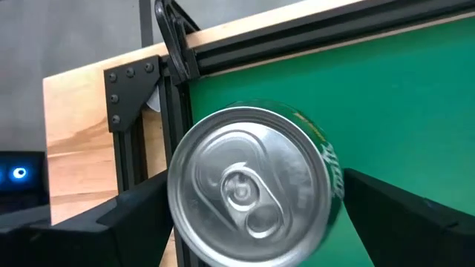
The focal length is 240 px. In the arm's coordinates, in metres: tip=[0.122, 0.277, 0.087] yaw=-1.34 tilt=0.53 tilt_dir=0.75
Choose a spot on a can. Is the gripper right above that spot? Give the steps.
Can: pixel (256, 191)
Spot straight below the gripper: (261, 177)
Offset right in the image ≈ 0.005 m (measured parallel to the ground, though from here the point appears left of the landing spot)
Offset up in the image ≈ -0.002 m
Image right, in the arm's axes = (cos(yaw), sin(yaw)) = (cos(-1.34), sin(-1.34)) = (0.229, -0.973)
Image up, in the arm's axes = (-sin(yaw), cos(yaw)) = (0.973, 0.229)
Move = offset right × image right + offset up × image up = 0.005 × (0.229, -0.973) + (-0.002) × (0.973, 0.229) = (-0.001, -0.005) m
New position = tip + move = (0.122, 0.277) + (-0.001, -0.005) = (0.121, 0.272) m
Distance to move = √((-0.001)² + (-0.005)²) = 0.005 m
Lined up (within 0.02 m)? 0.005 < 0.02, so yes
